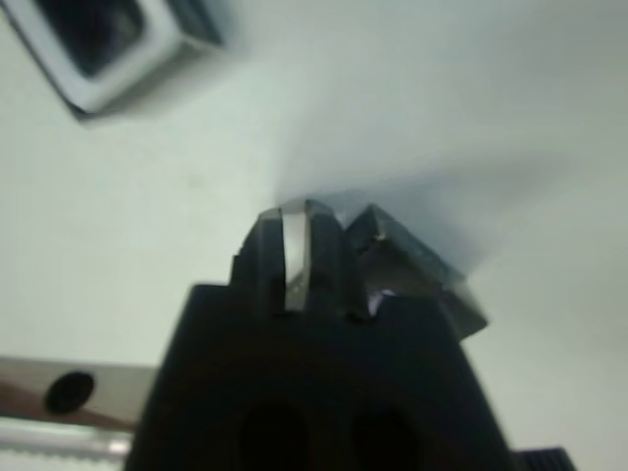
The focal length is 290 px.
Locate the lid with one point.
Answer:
(422, 270)

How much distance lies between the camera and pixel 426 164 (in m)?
0.10

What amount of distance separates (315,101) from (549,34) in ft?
0.22

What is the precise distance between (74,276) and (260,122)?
134 millimetres

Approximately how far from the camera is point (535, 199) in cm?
9.9

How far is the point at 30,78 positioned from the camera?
10.6 cm

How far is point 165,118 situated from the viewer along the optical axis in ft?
0.35

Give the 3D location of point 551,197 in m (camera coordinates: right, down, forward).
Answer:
(0.087, -0.013, 0.097)

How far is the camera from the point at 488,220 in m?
0.10

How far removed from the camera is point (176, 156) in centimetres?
11.2

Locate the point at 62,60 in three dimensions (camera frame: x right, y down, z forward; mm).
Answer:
(-66, -49, 79)

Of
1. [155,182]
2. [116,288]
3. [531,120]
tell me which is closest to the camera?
[531,120]

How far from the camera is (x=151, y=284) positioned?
0.15 metres

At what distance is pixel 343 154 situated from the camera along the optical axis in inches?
4.02

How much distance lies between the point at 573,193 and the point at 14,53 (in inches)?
8.03

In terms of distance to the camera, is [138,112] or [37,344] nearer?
[138,112]

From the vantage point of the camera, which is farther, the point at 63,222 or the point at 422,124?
the point at 63,222
